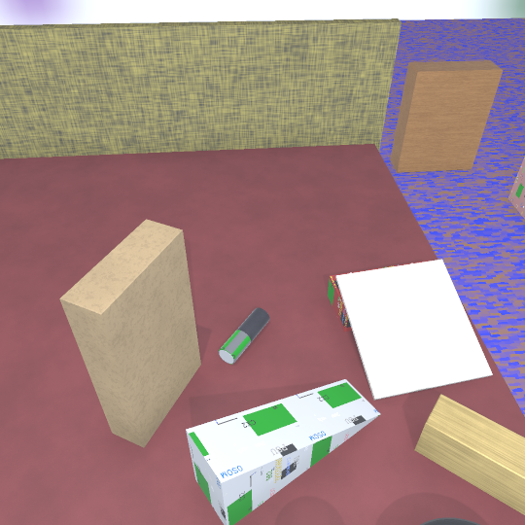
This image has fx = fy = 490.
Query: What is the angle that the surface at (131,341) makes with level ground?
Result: Roughly 90°
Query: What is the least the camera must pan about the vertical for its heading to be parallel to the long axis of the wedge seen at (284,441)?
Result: Roughly 54°
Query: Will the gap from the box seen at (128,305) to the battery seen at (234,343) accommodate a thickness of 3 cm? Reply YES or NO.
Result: NO
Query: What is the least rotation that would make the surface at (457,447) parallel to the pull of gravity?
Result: Roughly 1°
